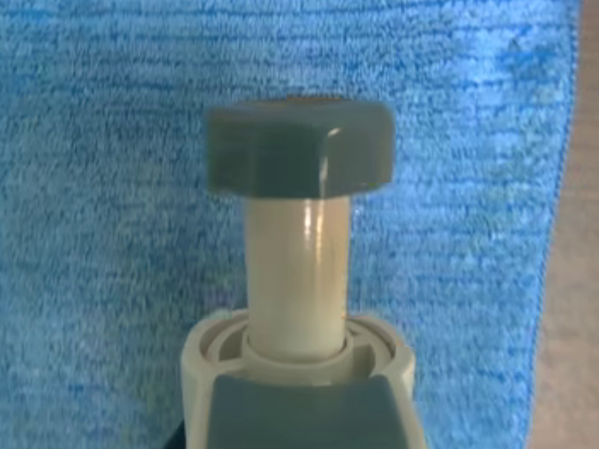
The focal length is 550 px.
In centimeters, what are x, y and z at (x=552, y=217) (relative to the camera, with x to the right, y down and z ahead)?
(7.9, -0.2, 17.7)

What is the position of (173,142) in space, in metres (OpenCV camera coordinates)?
(-0.039, -0.025, 0.172)

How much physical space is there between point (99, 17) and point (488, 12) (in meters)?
0.12

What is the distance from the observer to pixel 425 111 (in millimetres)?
173

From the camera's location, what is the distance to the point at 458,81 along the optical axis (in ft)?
0.56

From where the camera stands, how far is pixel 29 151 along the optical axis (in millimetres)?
171

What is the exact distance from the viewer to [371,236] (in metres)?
0.17

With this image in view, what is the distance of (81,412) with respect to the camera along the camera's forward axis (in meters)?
0.18

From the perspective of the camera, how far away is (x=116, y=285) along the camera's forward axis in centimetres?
17.4

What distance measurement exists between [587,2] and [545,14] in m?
0.02

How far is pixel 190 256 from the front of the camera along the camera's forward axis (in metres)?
0.17

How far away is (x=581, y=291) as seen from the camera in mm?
181

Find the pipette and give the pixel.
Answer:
(301, 279)

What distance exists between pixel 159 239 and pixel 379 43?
0.298 ft

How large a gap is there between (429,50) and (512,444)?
129 millimetres
